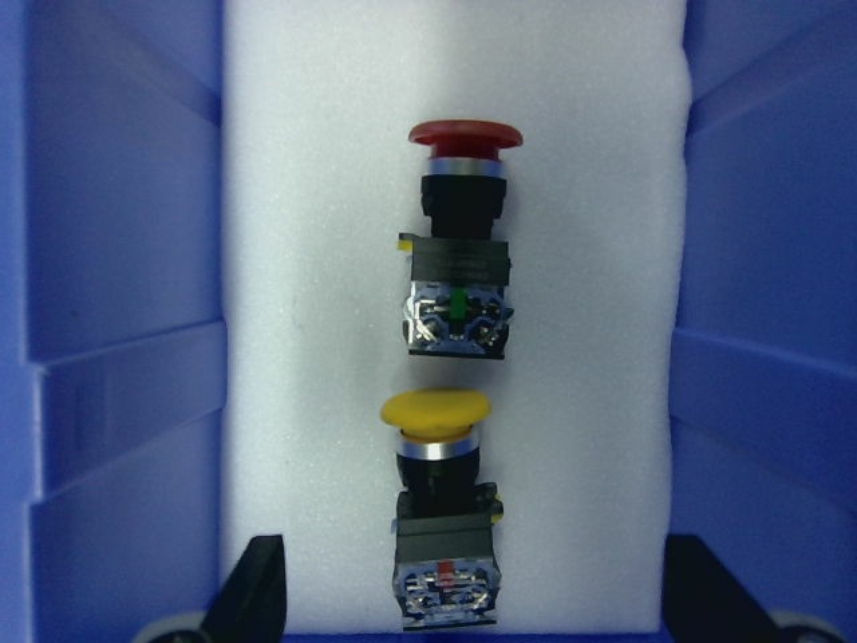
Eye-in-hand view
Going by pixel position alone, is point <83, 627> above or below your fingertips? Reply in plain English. In the photo, point <83, 627> is below the fingertips.
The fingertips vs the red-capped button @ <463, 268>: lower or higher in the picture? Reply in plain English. The fingertips are lower in the picture.
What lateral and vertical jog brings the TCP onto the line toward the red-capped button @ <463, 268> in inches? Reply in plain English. It needs 0.1 inches to the left and 2.8 inches up.
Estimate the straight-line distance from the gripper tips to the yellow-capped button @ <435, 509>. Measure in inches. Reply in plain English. roughly 2.2 inches
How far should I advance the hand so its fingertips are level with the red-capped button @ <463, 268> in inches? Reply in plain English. It's 2.0 inches.
